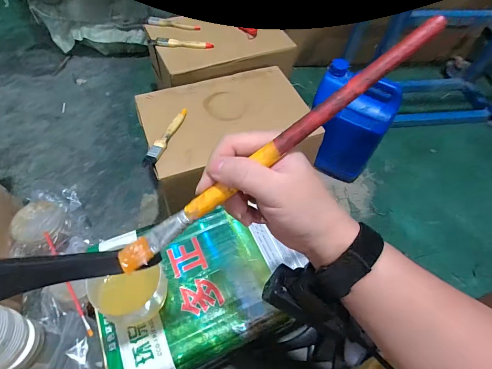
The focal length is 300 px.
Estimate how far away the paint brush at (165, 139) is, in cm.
58.9
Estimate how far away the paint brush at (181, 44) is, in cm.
77.0
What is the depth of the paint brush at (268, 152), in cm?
21.7
